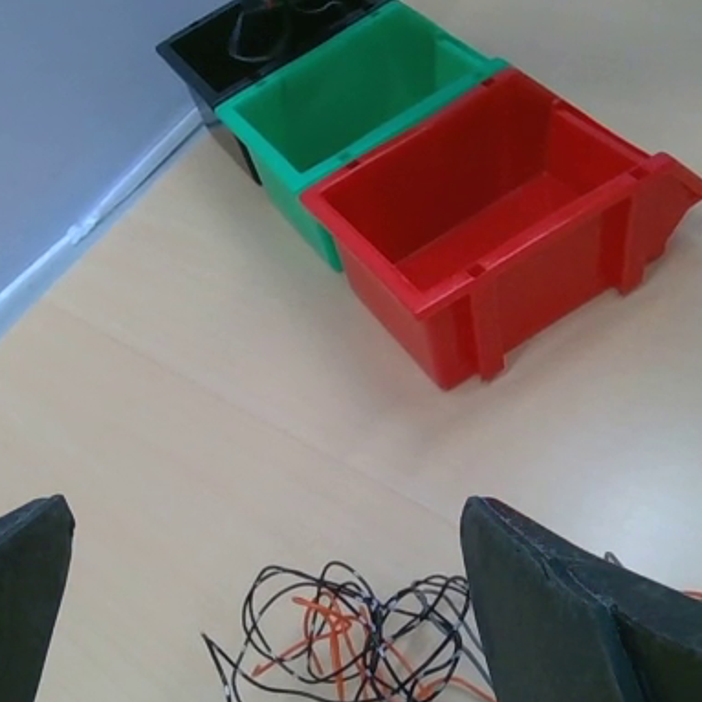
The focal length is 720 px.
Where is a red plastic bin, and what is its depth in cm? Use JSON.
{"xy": [493, 219], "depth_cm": 44.3}
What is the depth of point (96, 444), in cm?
44.8
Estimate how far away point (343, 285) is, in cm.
45.6
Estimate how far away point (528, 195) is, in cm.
44.4
